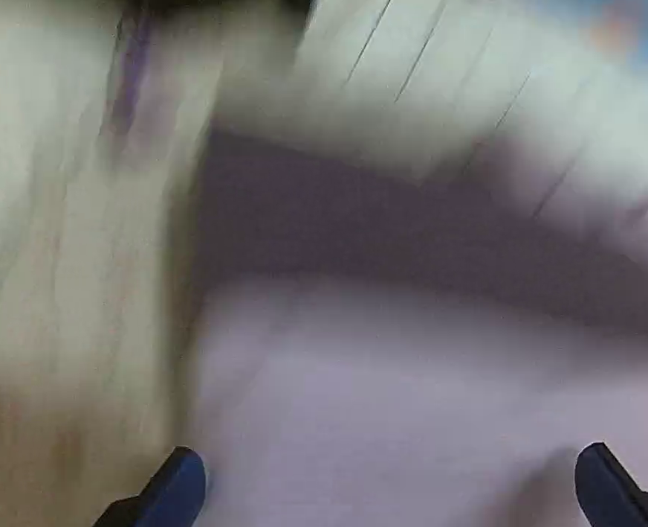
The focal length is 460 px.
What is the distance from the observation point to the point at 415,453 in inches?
5.22

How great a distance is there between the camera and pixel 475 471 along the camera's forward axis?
13.3 centimetres

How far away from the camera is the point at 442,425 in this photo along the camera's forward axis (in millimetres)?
141

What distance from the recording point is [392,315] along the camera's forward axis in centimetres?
16.4

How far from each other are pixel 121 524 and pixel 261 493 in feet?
0.157

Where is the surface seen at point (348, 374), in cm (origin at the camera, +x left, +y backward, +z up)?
(-0.8, -14.6, -3.6)

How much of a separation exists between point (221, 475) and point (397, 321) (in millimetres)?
83

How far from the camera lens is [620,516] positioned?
7.7cm

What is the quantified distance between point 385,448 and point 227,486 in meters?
0.050

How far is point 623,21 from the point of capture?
0.565 meters

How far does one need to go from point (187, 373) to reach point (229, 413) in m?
0.018

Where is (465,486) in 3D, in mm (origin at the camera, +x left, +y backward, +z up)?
(-44, -129, -71)

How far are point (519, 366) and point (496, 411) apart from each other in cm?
2.5

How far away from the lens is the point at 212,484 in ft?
0.373

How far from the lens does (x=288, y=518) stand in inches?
4.42

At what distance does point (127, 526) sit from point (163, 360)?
6.2 cm

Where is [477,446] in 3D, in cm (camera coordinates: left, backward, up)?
(-5.1, -13.9, -6.1)

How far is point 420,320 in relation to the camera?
16.6 cm
